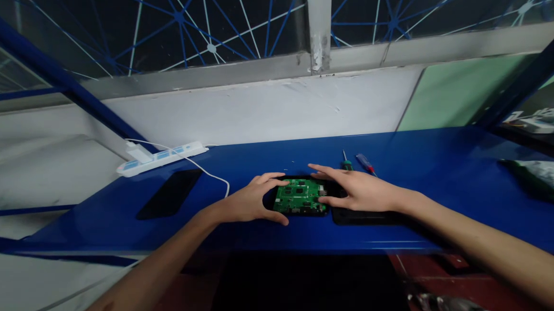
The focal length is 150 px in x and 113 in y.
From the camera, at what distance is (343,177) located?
235mm

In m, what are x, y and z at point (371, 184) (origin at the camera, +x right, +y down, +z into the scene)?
(0.147, 0.060, 0.218)

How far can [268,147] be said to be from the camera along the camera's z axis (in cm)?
53.2

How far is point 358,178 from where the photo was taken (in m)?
0.229

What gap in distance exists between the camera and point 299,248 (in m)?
0.261

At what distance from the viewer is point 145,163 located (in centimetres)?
51.3

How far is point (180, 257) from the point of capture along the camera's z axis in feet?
0.702

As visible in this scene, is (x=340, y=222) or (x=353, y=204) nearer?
(x=353, y=204)

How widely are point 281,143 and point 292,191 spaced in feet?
0.930

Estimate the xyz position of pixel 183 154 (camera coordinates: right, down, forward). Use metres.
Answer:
(-0.311, -0.003, 0.549)

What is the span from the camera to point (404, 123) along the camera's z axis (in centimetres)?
44.2

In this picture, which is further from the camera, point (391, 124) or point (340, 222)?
point (391, 124)

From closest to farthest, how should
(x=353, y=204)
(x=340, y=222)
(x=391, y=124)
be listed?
(x=353, y=204) < (x=340, y=222) < (x=391, y=124)

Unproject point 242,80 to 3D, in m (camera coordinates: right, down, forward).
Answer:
(-0.102, -0.302, 0.466)

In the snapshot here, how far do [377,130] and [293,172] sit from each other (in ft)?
1.202

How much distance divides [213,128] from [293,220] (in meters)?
0.453

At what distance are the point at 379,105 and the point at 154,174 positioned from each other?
740 millimetres

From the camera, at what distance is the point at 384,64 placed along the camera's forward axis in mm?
400

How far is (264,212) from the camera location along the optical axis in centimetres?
25.3

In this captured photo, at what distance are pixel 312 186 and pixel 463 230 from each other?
22.0 cm

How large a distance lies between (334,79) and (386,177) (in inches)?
24.96

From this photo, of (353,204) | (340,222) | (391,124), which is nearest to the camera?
(353,204)
